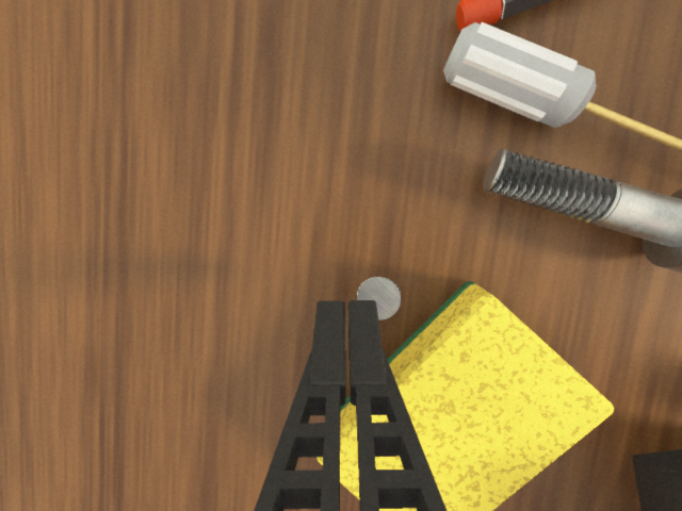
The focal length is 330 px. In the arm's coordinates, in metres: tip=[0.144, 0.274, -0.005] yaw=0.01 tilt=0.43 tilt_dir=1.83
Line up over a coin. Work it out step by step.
Coin: at (382, 294)
Going straight down, the gripper lands at: (353, 292)
Error right in the image ≈ 0.012 m
Error up in the image ≈ -0.001 m
Image right, in the arm's axes = (cos(yaw), sin(yaw)) = (cos(0.01), sin(0.01)) = (1.000, 0.010)
Image up, in the arm's axes = (-sin(yaw), cos(yaw)) = (-0.010, 1.000)
Move = error right * image right + error up * image up = 0.012 * (1.000, 0.010) + (-0.001) * (-0.010, 1.000) = (0.012, -0.001) m
New position = tip + move = (0.144, 0.274) + (0.012, -0.001) = (0.156, 0.273) m
Length of the move = sqrt(0.012^2 + (-0.001)^2) = 0.012 m
Lined up before the move (within 0.02 m)? 0.012 < 0.02, so yes
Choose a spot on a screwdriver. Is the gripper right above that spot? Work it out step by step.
Screwdriver: at (532, 80)
Going straight down, the gripper lands at: (353, 292)
Error right in the image ≈ 0.062 m
Error up in the image ≈ 0.075 m
Image right, in the arm's axes = (cos(yaw), sin(yaw)) = (cos(0.01), sin(0.01)) = (1.000, 0.010)
Image up, in the arm's axes = (-sin(yaw), cos(yaw)) = (-0.010, 1.000)
Move = error right * image right + error up * image up = 0.062 * (1.000, 0.010) + 0.075 * (-0.010, 1.000) = (0.061, 0.076) m
New position = tip + move = (0.144, 0.274) + (0.061, 0.076) = (0.205, 0.350) m
Length of the move = sqrt(0.061^2 + 0.076^2) = 0.097 m
Lined up (within 0.02 m)? 0.097 >= 0.02, so no
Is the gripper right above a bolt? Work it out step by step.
Bolt: at (594, 202)
Going straight down, the gripper lands at: (353, 292)
Error right in the image ≈ 0.081 m
Error up in the image ≈ 0.035 m
Image right, in the arm's axes = (cos(yaw), sin(yaw)) = (cos(0.01), sin(0.01)) = (1.000, 0.010)
Image up, in the arm's axes = (-sin(yaw), cos(yaw)) = (-0.010, 1.000)
Move = error right * image right + error up * image up = 0.081 * (1.000, 0.010) + 0.035 * (-0.010, 1.000) = (0.081, 0.036) m
New position = tip + move = (0.144, 0.274) + (0.081, 0.036) = (0.225, 0.310) m
Length of the move = sqrt(0.081^2 + 0.036^2) = 0.089 m
Lined up (within 0.02 m)? 0.089 >= 0.02, so no
